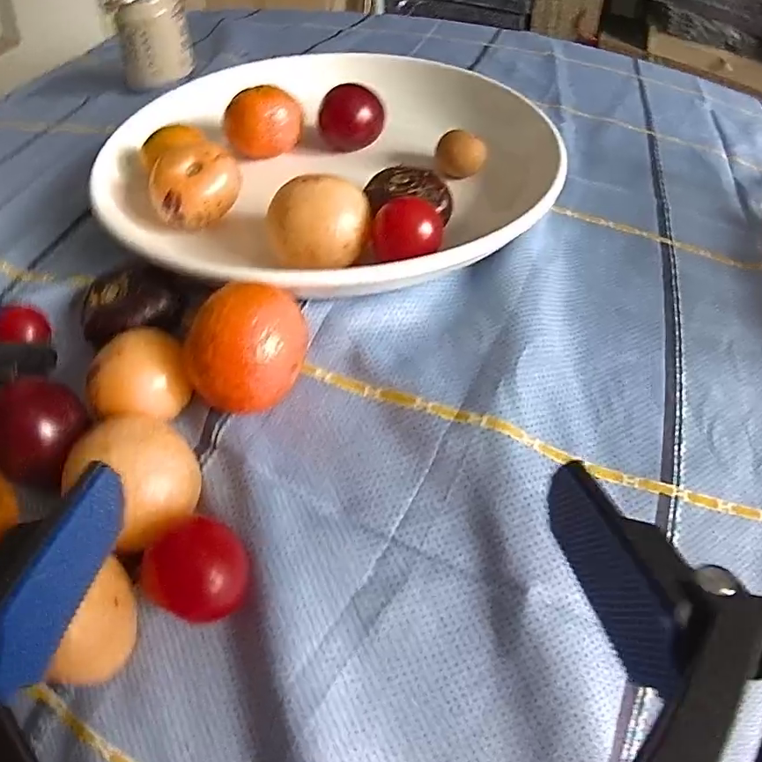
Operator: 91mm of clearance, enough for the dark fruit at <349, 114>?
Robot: Yep.
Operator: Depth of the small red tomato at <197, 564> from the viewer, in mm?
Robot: 132mm from the camera.
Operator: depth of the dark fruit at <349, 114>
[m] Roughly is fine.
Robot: Roughly 0.30m from the viewpoint.
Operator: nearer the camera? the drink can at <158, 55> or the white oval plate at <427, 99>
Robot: The white oval plate, by the look of it.
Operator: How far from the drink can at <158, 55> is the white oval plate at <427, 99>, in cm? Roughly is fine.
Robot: roughly 25cm
